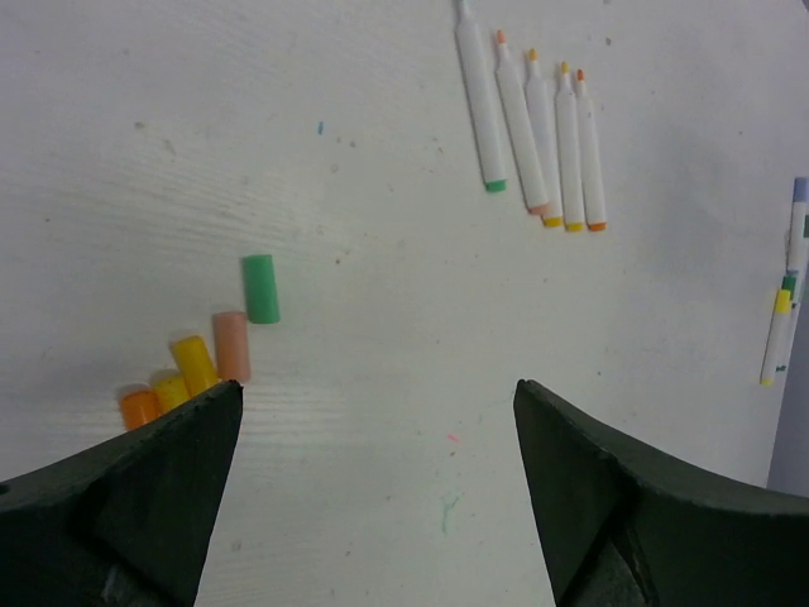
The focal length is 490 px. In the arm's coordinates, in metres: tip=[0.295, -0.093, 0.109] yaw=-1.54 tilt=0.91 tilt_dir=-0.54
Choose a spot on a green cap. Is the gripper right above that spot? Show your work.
Green cap: at (257, 266)
Spot straight below the gripper: (269, 340)
Offset right in the image ≈ -0.007 m
Offset up in the image ≈ 0.034 m
Image right, in the arm's axes = (cos(yaw), sin(yaw)) = (cos(-1.54), sin(-1.54)) = (0.031, -1.000)
Image up, in the arm's axes = (-sin(yaw), cos(yaw)) = (1.000, 0.031)
Move = offset right · image right + offset up · image up = -0.007 · (0.031, -1.000) + 0.034 · (1.000, 0.031) = (0.034, 0.008) m
New position = tip + move = (0.295, -0.093) + (0.034, 0.008) = (0.329, -0.085) m
Distance to move = √(0.034² + 0.008²) = 0.035 m
Lined up (within 0.02 m)? 0.035 ≥ 0.02, so no
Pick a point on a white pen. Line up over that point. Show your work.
White pen: at (540, 108)
Spot straight below the gripper: (269, 340)
Offset right in the image ≈ 0.174 m
Offset up in the image ≈ 0.132 m
Image right, in the arm's axes = (cos(yaw), sin(yaw)) = (cos(-1.54), sin(-1.54)) = (0.031, -1.000)
Image up, in the arm's axes = (-sin(yaw), cos(yaw)) = (1.000, 0.031)
Move = offset right · image right + offset up · image up = 0.174 · (0.031, -1.000) + 0.132 · (1.000, 0.031) = (0.137, -0.170) m
New position = tip + move = (0.295, -0.093) + (0.137, -0.170) = (0.432, -0.263) m
Distance to move = √(0.137² + (-0.170)²) = 0.218 m
Lined up before moving (within 0.02 m)? 0.218 ≥ 0.02, so no
